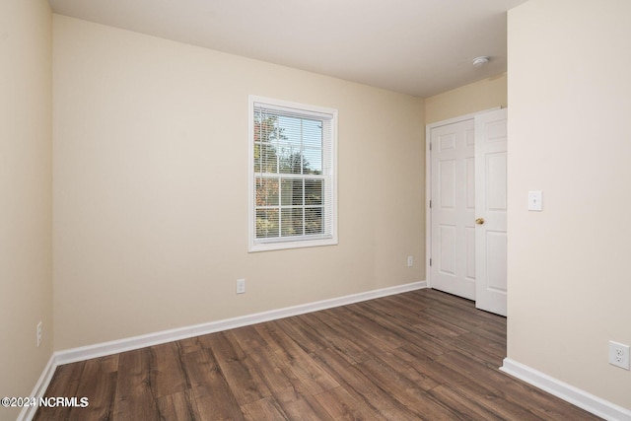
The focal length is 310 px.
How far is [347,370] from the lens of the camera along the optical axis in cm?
218

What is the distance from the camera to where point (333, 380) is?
6.75 ft

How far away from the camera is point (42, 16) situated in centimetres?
200

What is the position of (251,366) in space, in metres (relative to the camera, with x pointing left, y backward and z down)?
(0.45, -2.23, 1.11)

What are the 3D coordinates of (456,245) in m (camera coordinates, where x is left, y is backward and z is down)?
(-1.74, -3.84, 0.44)

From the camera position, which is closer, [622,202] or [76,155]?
[622,202]

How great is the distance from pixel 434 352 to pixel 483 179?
76.3 inches

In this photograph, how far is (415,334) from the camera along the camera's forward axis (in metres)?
2.74

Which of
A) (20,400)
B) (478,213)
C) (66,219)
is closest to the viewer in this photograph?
(20,400)

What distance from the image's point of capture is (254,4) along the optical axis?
2127 millimetres

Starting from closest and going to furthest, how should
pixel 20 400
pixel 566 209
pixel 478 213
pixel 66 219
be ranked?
1. pixel 20 400
2. pixel 566 209
3. pixel 66 219
4. pixel 478 213

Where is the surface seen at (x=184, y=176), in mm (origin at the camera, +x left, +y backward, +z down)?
(1118, -2678, -287)

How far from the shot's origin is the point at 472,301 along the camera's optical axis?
3.64 meters

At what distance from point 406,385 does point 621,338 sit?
1.18m

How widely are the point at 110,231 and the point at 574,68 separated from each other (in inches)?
130

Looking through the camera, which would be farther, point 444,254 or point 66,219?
point 444,254

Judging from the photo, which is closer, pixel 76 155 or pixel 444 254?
pixel 76 155

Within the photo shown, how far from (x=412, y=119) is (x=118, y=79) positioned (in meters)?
3.26

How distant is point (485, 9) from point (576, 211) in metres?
1.49

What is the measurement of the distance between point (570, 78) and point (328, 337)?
2.49 metres

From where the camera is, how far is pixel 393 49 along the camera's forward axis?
281 cm

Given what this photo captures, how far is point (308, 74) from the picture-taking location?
3.28 m

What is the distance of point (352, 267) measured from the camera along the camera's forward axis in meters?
3.61
